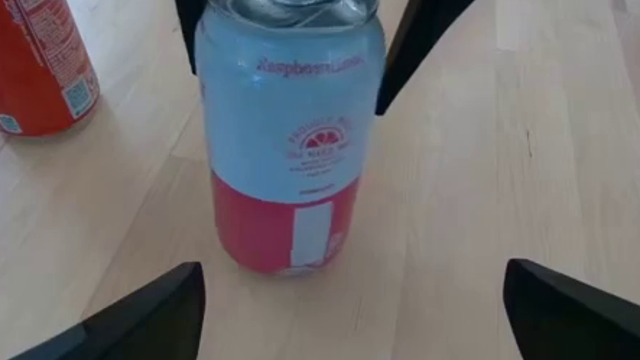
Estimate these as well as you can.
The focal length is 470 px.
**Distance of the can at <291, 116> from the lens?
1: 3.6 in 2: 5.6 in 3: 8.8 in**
2

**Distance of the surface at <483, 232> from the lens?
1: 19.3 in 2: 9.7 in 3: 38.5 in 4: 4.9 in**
2

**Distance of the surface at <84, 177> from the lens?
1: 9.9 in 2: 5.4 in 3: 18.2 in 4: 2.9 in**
1

